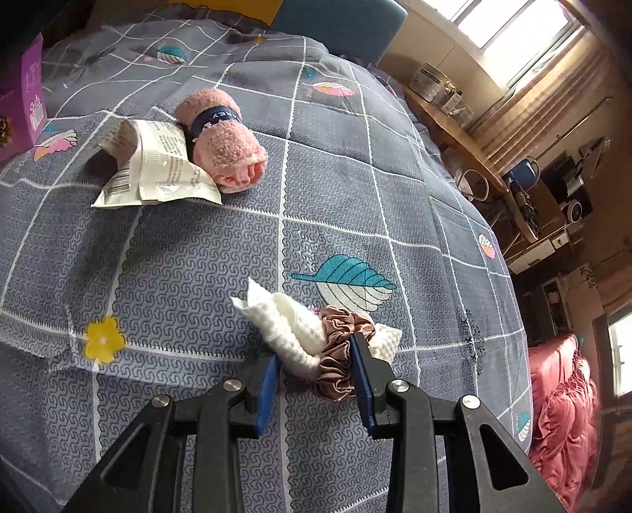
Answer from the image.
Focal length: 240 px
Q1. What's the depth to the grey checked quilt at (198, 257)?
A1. 13.8 centimeters

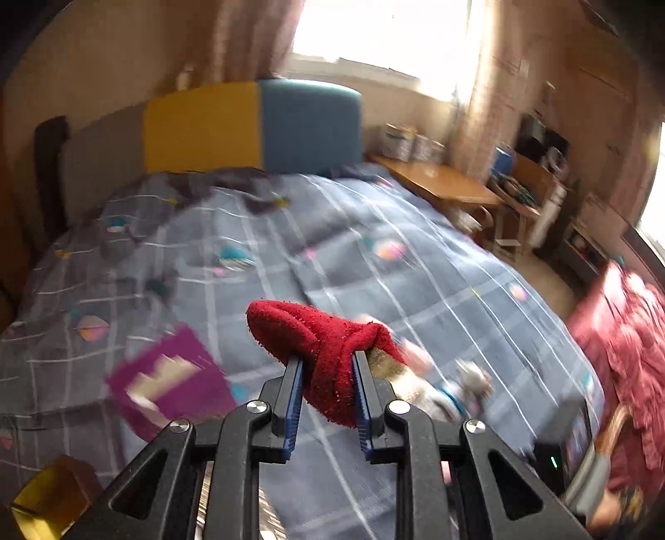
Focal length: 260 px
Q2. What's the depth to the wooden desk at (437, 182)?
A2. 93.8 centimeters

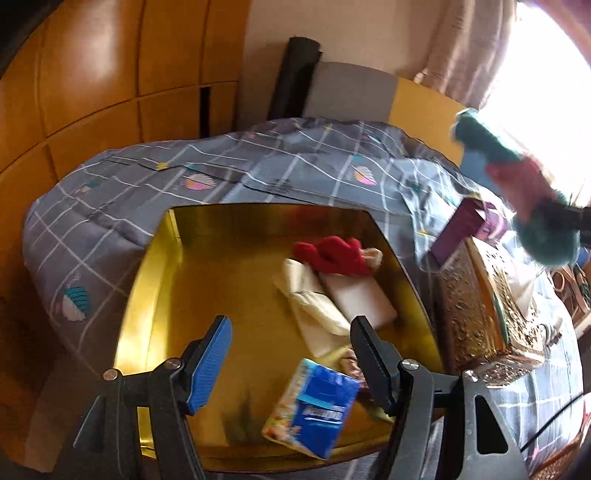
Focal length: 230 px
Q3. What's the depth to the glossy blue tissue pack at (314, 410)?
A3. 14.0 centimeters

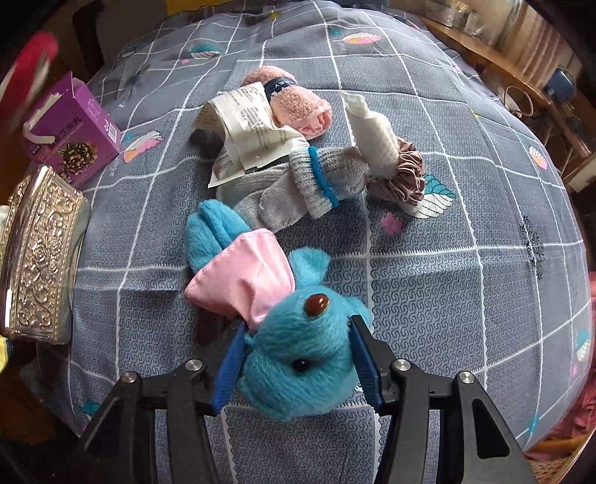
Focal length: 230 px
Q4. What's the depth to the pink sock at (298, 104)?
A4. 16.7 centimeters

